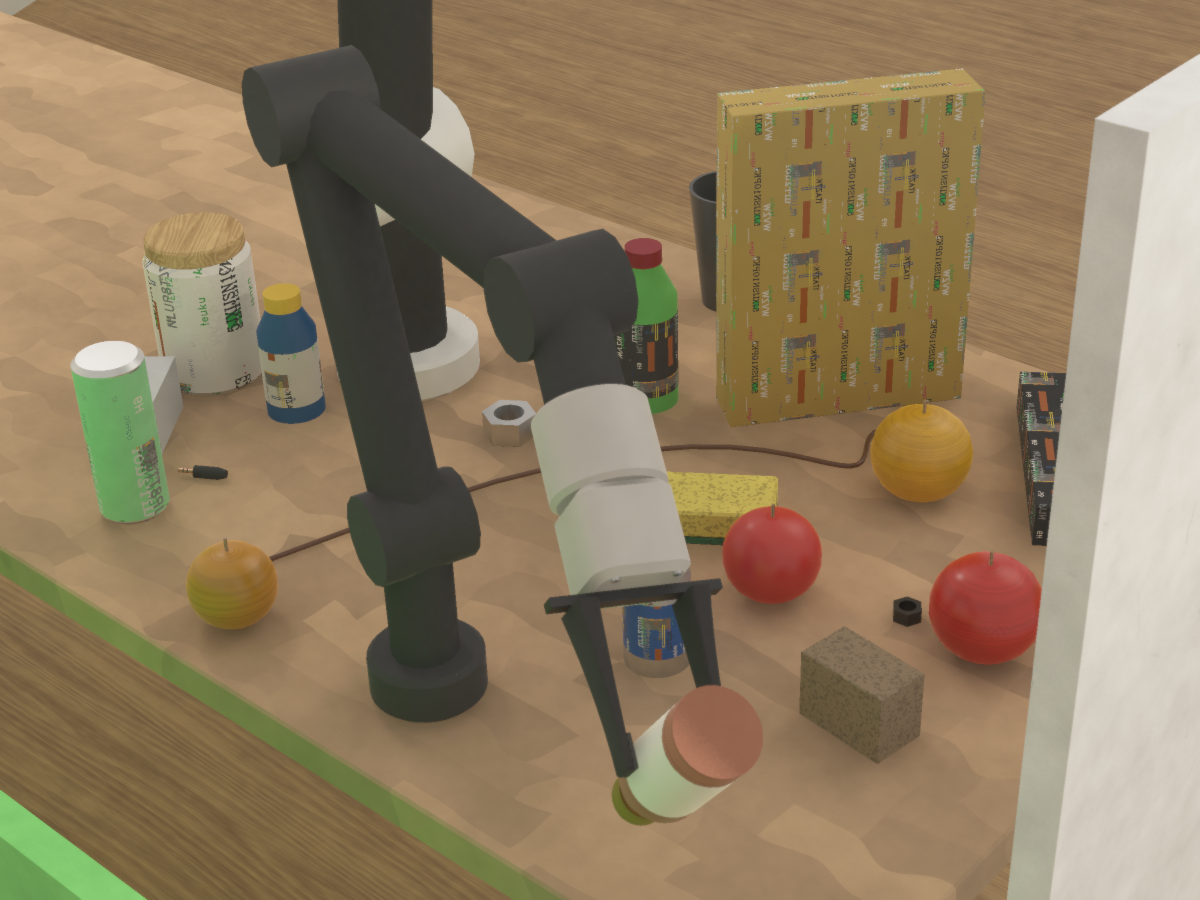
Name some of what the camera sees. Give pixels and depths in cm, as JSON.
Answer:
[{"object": "jar", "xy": [204, 301], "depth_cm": 156.3}, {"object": "bottle", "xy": [651, 329], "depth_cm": 152.6}]

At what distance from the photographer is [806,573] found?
4.305 feet

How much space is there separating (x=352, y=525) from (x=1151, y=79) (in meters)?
3.29

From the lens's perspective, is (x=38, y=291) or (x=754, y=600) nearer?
(x=754, y=600)

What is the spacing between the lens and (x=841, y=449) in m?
1.51

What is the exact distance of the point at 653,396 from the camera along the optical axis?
5.114 ft

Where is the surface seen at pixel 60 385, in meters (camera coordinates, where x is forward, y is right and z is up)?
(1.638, -0.462, 0.055)

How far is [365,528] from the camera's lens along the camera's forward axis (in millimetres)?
1185

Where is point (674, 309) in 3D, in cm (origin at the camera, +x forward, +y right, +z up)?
(153.3, 6.0, 11.3)

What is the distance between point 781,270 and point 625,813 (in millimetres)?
601

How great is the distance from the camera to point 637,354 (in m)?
1.54

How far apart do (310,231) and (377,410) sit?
115 millimetres

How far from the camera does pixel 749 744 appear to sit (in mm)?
907

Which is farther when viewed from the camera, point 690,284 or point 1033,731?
point 690,284

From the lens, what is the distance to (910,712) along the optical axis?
47.14 inches

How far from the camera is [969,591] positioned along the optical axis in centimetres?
124.2

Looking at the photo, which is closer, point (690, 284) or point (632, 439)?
point (632, 439)

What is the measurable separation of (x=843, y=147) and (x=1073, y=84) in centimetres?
282.7
